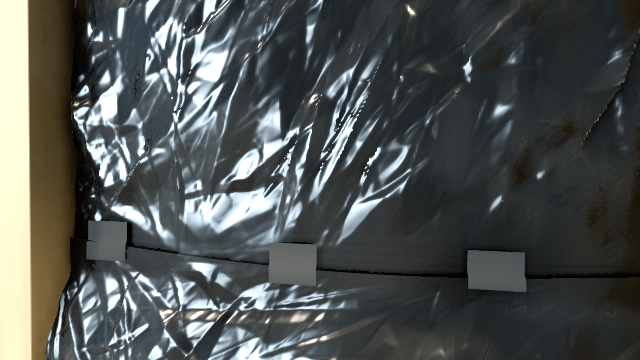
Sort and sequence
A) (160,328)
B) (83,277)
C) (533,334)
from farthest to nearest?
(83,277) → (160,328) → (533,334)

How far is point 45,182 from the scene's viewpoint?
0.885 feet

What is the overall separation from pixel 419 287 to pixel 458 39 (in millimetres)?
212

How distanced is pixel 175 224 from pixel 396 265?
214 millimetres

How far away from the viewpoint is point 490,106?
0.234 m

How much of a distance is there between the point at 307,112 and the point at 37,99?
0.250 metres

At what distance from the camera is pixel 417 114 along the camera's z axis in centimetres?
24.2

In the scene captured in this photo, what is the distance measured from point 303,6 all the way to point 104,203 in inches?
10.71

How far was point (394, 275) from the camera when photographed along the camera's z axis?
245 millimetres

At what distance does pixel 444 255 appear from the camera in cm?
24.4

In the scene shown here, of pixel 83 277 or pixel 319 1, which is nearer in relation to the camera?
pixel 319 1

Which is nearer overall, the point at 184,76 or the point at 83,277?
the point at 184,76

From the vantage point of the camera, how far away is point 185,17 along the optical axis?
25.4cm

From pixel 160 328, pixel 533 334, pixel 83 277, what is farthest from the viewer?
pixel 83 277

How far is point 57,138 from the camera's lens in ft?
0.919

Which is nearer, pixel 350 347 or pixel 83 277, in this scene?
pixel 350 347

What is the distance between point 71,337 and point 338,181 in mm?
289

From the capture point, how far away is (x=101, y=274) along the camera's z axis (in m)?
0.286

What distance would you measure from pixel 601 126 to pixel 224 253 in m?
0.337

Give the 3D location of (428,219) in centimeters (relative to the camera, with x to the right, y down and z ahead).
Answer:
(9.4, 3.4, 24.6)

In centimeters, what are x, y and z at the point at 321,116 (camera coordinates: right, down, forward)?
(0.1, -5.6, 25.2)

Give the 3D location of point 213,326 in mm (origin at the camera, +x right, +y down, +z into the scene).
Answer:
(-96, 132, 256)

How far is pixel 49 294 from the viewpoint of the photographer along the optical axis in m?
0.275
